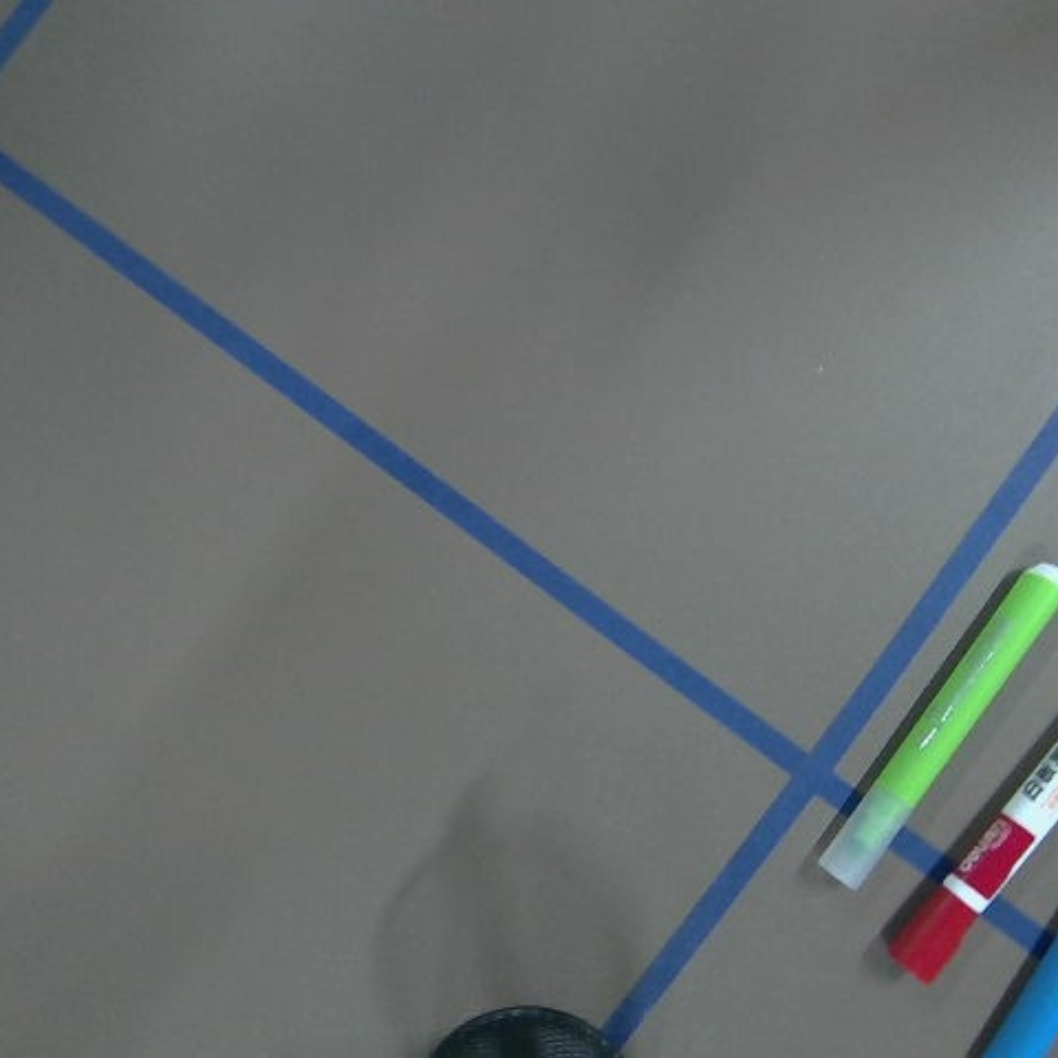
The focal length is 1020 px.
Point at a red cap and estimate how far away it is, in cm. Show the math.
Position in the image: (933, 935)
Edge pixels: (906, 969), (960, 901)
Span in the image = √((960 − 906)² + (969 − 901)²) = 87 px
Actual span ≈ 3.0 cm
Distance = focal length × actual span / span in the image = 1020 × 3.0 / 87 = 35.2 cm
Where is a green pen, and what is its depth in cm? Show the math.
Position in the image: (1037, 596)
Edge pixels: (836, 878), (1056, 567)
Span in the image = √((1056 − 836)² + (878 − 567)²) = 381 px
Actual span ≈ 13.3 cm
Distance = focal length × actual span / span in the image = 1020 × 13.3 / 381 = 35.6 cm
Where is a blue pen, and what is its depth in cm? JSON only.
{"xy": [1045, 1003], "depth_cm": 34.8}
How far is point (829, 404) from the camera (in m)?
0.37
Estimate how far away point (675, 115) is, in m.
0.38
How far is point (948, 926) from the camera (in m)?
0.35
